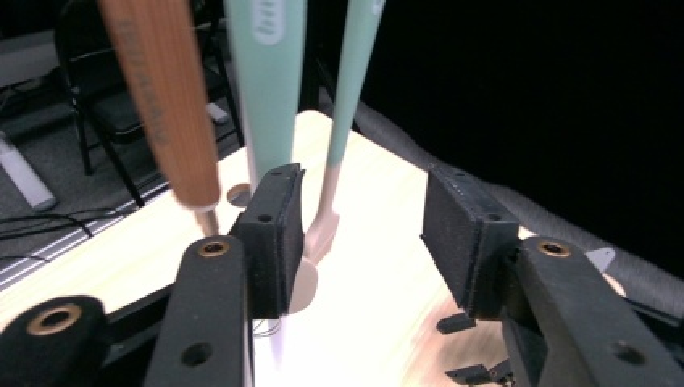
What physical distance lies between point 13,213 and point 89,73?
58.8 cm

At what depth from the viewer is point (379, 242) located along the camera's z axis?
506 mm

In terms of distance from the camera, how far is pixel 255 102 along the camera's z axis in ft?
0.328

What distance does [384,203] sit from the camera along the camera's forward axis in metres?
0.558

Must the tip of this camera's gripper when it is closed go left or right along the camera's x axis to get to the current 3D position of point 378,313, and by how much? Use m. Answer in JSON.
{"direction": "right", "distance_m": 0.035}

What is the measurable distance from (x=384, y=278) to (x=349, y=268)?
49 mm

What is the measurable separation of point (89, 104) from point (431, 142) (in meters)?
0.922

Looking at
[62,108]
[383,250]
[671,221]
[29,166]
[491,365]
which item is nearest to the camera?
[491,365]

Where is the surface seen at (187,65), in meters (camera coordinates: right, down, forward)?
(-0.045, -0.037, 0.102)

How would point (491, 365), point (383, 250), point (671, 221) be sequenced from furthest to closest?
point (671, 221) > point (383, 250) > point (491, 365)

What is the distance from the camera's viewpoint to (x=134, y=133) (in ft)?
3.220

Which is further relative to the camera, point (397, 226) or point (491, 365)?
point (397, 226)

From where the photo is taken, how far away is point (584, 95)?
568 millimetres

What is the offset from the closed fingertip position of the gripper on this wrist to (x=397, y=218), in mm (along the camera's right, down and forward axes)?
(76, 36, 429)

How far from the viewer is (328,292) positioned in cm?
43.2

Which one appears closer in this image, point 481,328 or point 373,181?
point 481,328

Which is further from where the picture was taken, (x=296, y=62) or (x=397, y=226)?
(x=397, y=226)

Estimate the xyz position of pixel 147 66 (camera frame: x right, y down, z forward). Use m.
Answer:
(-0.054, -0.035, 0.096)

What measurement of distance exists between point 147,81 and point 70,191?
4.927ft

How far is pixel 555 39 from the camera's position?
55.7cm

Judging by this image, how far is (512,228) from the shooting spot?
0.262 ft

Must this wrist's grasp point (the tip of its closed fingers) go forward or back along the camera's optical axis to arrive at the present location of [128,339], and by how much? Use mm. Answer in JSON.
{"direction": "back", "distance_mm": 47}

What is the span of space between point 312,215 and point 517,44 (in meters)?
0.457

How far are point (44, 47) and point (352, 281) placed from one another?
4.997 ft

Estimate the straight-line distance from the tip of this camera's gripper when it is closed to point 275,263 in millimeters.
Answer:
43

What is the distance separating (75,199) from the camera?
4.096 feet

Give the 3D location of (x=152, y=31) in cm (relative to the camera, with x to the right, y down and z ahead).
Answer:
(-4.9, -4.2, 9.1)
